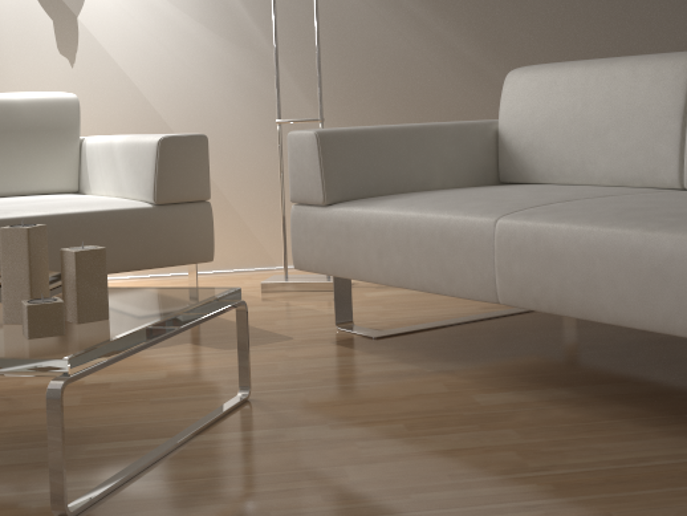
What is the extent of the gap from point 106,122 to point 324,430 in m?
2.57

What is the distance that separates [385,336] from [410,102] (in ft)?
5.67

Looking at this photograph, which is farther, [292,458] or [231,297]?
[231,297]

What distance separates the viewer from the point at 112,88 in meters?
4.57

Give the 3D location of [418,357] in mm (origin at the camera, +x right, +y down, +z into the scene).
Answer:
(188, 245, 2970)

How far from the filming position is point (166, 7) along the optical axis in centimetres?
456

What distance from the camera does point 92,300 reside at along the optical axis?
7.23 feet

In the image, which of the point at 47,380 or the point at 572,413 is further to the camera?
the point at 47,380

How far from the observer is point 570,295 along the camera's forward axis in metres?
2.35

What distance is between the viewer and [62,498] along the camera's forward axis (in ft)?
6.17

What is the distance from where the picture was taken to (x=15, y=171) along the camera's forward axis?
12.5 feet

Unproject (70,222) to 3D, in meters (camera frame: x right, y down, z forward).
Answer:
(-0.77, -0.10, 3.29)

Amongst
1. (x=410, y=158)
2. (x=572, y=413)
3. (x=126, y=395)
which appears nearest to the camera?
(x=572, y=413)

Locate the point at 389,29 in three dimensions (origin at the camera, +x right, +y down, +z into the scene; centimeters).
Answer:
(19, -93, 470)

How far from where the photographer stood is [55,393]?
1.86 meters

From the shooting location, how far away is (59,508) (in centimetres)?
189

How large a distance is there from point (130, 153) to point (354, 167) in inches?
31.7

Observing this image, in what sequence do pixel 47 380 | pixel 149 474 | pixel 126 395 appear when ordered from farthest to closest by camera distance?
pixel 47 380, pixel 126 395, pixel 149 474

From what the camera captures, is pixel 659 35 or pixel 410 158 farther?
pixel 659 35

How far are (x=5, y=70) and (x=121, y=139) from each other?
111 centimetres

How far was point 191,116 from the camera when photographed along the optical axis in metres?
4.63

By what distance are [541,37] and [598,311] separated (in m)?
2.72

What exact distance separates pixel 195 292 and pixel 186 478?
54 centimetres
